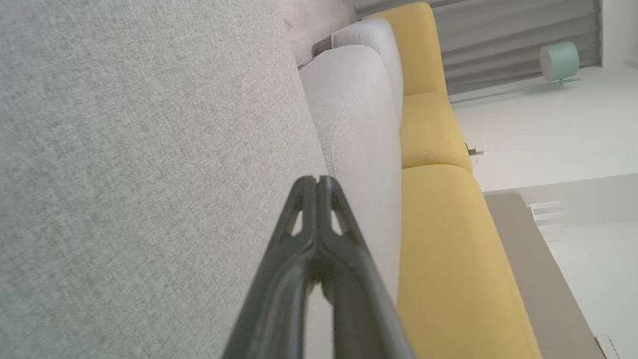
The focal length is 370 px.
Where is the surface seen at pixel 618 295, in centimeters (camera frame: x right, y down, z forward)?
(123.9, 47.9, 151.7)

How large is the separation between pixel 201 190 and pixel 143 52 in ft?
0.234

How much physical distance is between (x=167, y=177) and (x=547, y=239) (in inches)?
85.25

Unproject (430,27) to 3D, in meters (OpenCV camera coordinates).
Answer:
(0.860, -1.172, 2.786)

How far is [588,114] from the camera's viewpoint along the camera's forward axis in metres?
2.461

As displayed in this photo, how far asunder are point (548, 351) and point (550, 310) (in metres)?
0.175

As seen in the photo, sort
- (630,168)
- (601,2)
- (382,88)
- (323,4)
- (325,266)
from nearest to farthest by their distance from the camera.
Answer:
(325,266) < (382,88) < (630,168) < (323,4) < (601,2)

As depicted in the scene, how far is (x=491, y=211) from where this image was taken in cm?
182.1

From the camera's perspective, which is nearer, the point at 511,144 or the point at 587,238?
the point at 587,238

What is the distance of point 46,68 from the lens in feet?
0.403

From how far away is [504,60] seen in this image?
341.3cm

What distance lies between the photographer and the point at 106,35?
0.485ft

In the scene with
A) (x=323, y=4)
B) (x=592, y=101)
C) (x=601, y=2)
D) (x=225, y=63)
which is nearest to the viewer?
(x=225, y=63)

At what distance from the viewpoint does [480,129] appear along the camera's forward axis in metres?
2.710

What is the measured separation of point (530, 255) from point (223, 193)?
159.6 cm

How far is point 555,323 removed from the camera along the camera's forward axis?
1.202m

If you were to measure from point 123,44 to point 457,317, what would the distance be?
3.224ft

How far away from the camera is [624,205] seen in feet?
6.020

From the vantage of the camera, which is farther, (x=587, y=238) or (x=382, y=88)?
(x=587, y=238)

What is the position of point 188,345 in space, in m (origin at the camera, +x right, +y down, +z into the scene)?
(-0.059, 0.075, 0.169)

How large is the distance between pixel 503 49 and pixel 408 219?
279.5cm

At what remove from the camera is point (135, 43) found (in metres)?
0.162

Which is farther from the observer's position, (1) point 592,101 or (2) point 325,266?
(1) point 592,101
